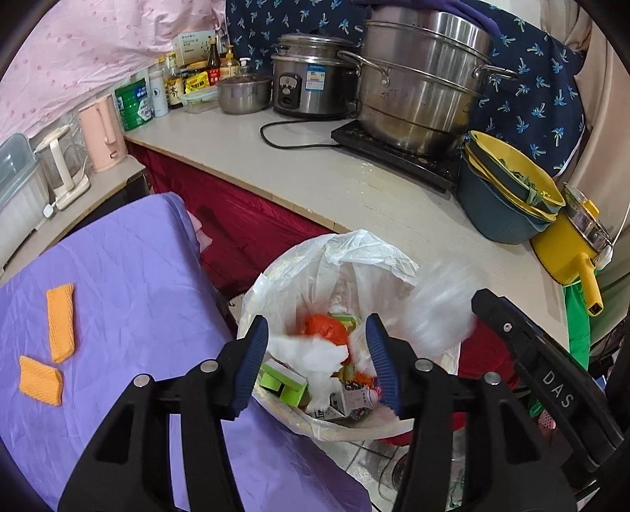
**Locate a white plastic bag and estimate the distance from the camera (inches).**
(299, 272), 12 inches

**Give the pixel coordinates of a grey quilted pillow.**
I can't tell, because I don't see any grey quilted pillow.

